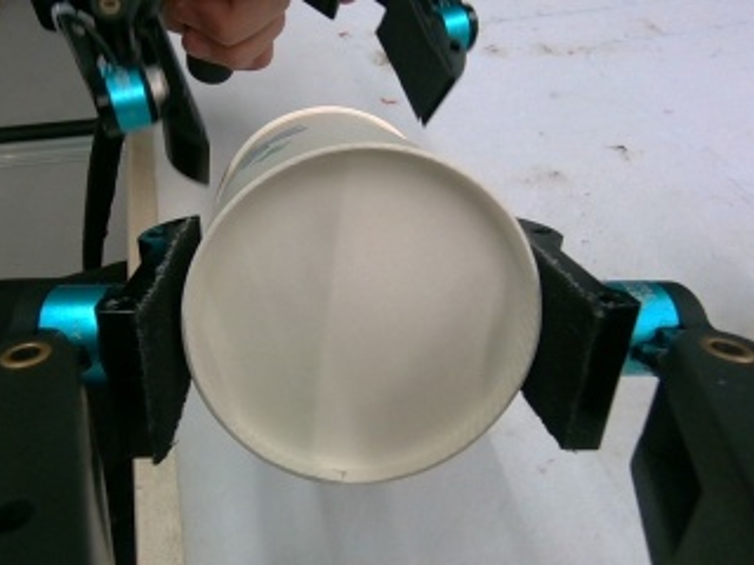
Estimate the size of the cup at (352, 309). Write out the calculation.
True span ≈ 5.7 cm
Opposite edges: (260, 453), (448, 162)
Span in the image = √((448 - 260)² + (453 - 162)²) = 346 px
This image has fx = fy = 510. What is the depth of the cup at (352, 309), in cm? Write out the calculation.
Depth = focal length × true span / span in the image = 510 × 5.7 / 346 = 8.4 cm
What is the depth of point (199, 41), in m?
0.21
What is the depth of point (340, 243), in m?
0.08
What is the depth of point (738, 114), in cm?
31.1
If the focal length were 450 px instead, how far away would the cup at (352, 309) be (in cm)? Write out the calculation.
Depth = focal length × true span / span in the image = 450 × 5.7 / 346 = 7.4 cm
